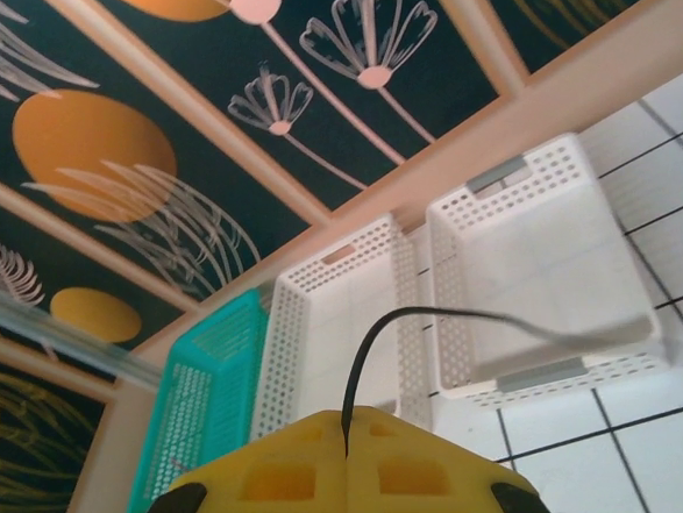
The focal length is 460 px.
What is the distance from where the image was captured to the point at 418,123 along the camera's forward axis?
0.66 m

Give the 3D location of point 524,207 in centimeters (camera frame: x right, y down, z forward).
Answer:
(24.9, -6.6, 62.8)

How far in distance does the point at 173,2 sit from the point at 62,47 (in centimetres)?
15.9

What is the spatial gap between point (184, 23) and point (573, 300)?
1.846ft

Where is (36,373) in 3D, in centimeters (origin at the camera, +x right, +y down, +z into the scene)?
(-60.2, 23.2, 88.8)

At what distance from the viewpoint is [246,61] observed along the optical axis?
0.59 m

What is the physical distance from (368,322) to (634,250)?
371 mm

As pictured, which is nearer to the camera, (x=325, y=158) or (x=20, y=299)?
(x=325, y=158)

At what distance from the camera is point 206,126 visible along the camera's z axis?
651 millimetres

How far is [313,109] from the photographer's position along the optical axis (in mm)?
639

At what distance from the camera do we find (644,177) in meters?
0.55

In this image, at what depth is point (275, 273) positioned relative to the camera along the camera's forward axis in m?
0.86

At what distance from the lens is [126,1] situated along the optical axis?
53.7 cm

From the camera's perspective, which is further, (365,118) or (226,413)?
(226,413)

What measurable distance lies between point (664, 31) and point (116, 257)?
2.925ft

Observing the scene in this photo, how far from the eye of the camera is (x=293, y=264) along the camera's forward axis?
2.688 ft

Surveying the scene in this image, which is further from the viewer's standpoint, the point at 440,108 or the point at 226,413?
the point at 226,413
